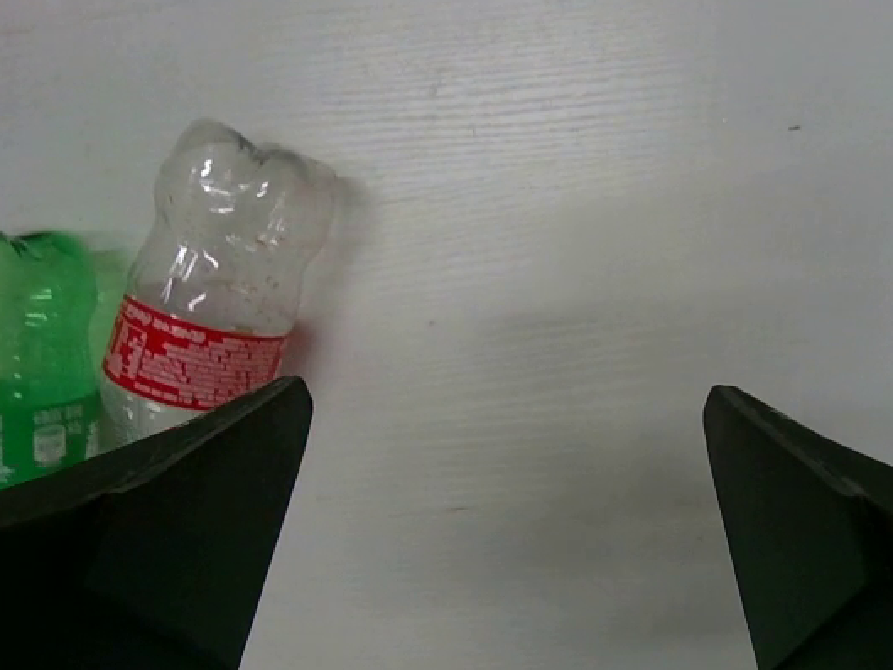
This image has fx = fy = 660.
Work out how far left or right the red label is from the claw.
Left: 11.6 cm
gripper pushed 2.2 cm where it points... still short of the red label?
Yes
Give the lateral move that would center the gripper on the green bottle.
Left: 18.4 cm
Along the gripper's pointing direction, would the green bottle lie beyond a 10 cm advance?
No
